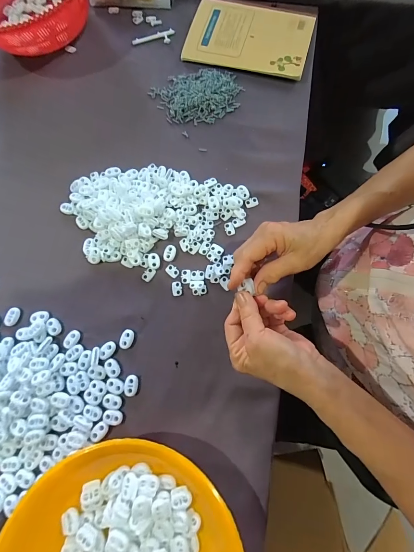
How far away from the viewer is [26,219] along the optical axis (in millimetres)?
440

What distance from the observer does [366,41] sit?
45.8 cm

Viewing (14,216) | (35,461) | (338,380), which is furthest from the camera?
(14,216)

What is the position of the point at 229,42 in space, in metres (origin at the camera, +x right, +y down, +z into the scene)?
(0.038, -0.409, 0.424)

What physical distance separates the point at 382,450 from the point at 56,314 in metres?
0.392

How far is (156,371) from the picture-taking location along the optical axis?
0.390 metres

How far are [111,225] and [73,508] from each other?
0.312m

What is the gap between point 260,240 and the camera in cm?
29.4

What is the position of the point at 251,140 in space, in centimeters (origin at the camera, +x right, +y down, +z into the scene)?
(7.0, -21.6, 40.7)

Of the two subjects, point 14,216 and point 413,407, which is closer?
point 413,407

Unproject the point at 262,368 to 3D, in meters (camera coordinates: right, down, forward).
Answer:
(0.054, 0.080, 0.279)

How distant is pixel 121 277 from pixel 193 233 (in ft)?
0.371

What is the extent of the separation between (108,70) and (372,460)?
2.102ft

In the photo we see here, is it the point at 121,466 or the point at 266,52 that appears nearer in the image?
the point at 121,466

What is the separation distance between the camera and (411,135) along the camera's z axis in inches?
26.86

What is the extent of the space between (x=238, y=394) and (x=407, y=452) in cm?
17.0

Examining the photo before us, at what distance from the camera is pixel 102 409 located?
1.278ft

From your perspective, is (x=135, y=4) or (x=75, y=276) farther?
(x=135, y=4)

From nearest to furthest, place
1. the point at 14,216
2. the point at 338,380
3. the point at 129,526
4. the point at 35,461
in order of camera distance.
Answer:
the point at 338,380 < the point at 129,526 < the point at 35,461 < the point at 14,216

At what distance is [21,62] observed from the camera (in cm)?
48.4

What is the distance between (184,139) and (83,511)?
0.470 metres

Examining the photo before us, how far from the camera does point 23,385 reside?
0.396 metres

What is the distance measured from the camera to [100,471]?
0.368m
